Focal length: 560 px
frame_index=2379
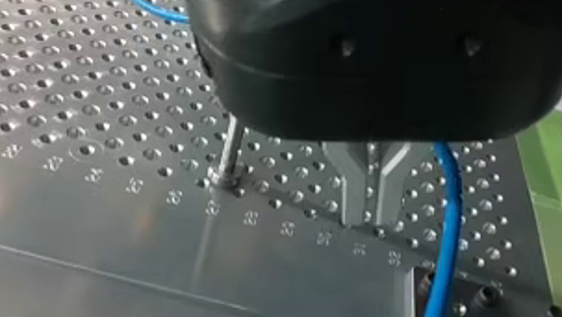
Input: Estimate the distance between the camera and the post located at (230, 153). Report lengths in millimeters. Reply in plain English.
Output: Maybe 295 millimetres.
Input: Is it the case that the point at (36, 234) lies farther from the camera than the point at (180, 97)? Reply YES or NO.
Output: NO
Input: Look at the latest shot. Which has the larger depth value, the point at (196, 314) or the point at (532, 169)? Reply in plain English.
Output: The point at (532, 169) is further.
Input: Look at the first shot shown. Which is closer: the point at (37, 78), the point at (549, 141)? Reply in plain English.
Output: Pretty sure it's the point at (37, 78).
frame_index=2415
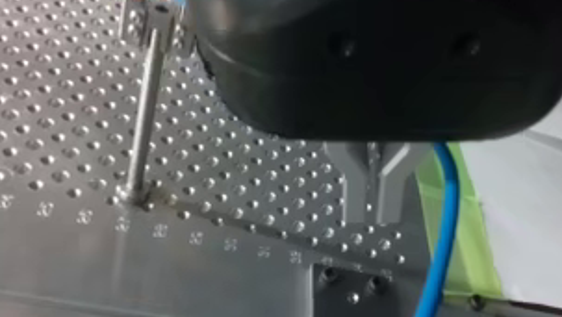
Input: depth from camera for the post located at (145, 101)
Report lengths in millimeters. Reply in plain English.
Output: Maybe 288 millimetres.
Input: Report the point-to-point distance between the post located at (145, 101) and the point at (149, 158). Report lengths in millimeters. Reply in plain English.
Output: I get 79 millimetres.
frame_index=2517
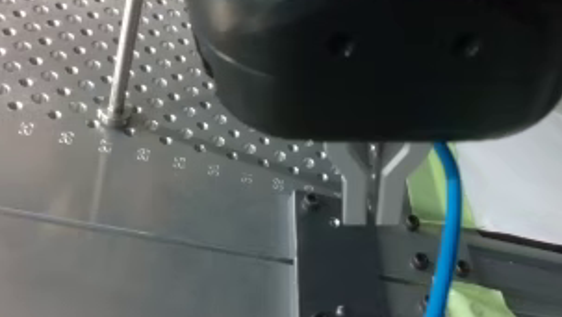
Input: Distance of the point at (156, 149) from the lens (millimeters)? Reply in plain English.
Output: It's about 333 millimetres away.
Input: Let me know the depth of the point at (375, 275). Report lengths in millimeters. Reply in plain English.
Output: 318 millimetres from the camera.
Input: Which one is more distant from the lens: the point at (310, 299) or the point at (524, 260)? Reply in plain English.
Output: I'd go with the point at (524, 260).
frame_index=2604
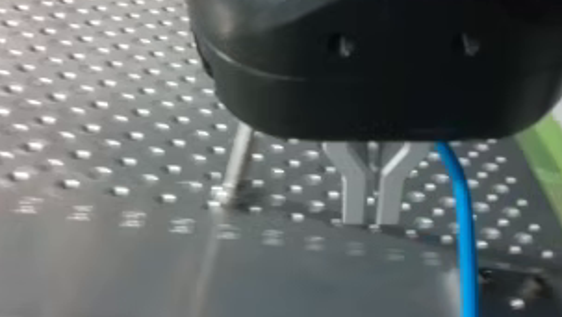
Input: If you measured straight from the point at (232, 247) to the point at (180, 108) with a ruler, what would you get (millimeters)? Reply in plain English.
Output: Looks like 99 millimetres.
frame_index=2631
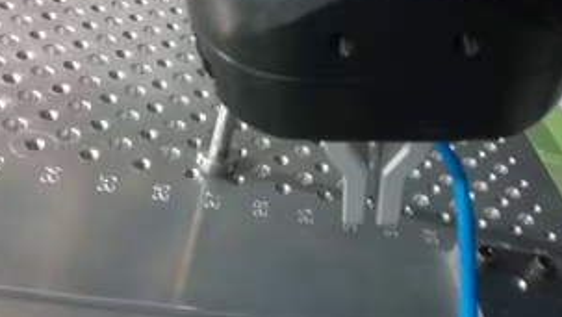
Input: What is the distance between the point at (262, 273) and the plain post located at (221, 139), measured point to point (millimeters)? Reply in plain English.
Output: 61 millimetres
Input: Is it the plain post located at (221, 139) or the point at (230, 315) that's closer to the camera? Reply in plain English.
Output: The point at (230, 315) is in front.
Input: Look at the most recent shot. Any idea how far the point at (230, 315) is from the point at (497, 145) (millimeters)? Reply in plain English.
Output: Just about 211 millimetres.
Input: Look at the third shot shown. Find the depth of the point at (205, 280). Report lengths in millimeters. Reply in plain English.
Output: About 284 millimetres from the camera.
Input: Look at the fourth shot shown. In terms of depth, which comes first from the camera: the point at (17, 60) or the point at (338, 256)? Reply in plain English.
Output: It's the point at (338, 256).
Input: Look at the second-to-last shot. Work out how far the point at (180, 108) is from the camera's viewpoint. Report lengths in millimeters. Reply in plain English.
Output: 311 millimetres.
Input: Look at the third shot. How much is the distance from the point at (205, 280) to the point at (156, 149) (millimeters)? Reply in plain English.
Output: ~89 millimetres
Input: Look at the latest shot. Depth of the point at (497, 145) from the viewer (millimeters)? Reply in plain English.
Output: Its depth is about 330 millimetres.
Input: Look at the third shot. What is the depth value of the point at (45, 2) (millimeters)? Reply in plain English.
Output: It's roughly 389 millimetres from the lens.
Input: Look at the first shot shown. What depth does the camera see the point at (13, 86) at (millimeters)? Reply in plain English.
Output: 324 millimetres, roughly.
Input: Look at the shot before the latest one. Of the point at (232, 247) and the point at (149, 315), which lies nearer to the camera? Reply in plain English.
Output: The nearer one is the point at (149, 315).
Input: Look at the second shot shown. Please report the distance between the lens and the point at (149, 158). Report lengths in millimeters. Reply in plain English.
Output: It's roughly 360 millimetres from the lens.
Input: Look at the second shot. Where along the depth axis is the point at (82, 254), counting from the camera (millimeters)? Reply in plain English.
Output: 300 millimetres or so.
